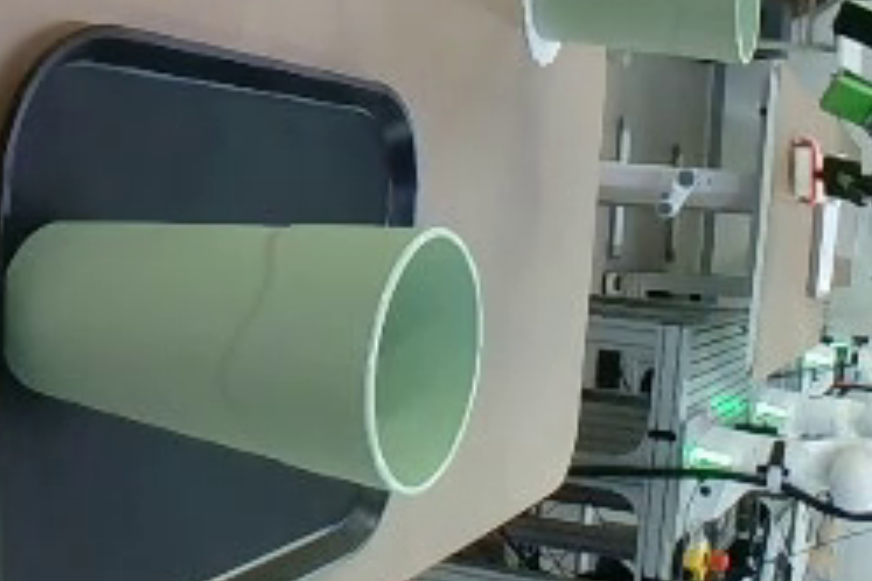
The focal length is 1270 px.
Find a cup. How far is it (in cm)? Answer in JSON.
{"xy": [302, 348], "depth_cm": 37.5}
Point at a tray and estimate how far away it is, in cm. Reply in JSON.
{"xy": [124, 533], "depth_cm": 52.2}
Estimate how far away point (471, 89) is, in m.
0.829
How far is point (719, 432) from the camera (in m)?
2.708
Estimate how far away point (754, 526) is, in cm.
282.1
